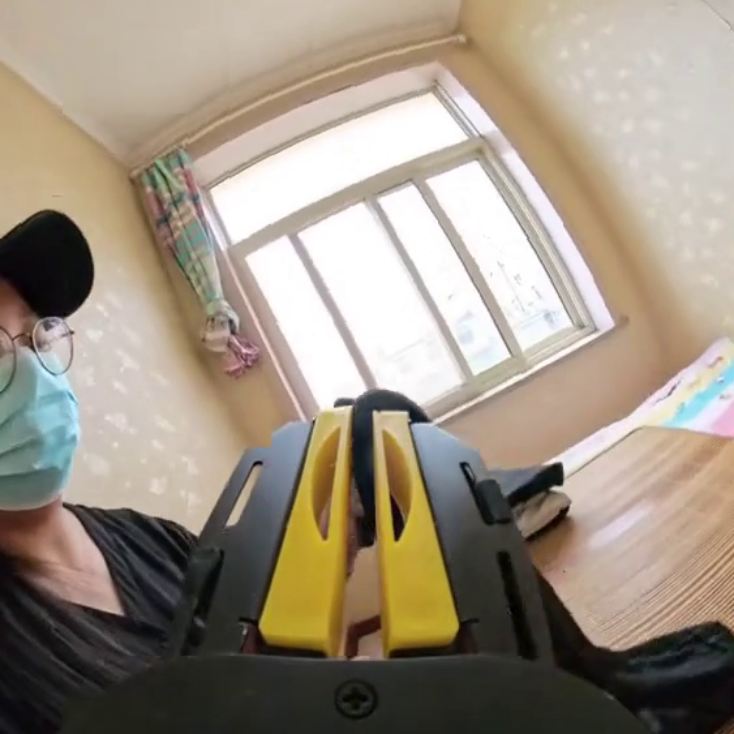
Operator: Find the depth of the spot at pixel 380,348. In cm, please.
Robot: 206.5 cm or so.
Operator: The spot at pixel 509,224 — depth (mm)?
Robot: Looks like 2125 mm.
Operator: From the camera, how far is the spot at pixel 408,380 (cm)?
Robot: 205.0 cm, roughly.
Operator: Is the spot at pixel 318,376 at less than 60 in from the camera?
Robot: no
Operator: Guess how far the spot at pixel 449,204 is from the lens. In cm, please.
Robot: The spot at pixel 449,204 sits about 214.6 cm away.
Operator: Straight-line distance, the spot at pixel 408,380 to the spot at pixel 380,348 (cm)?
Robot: It comes to 23.9 cm.
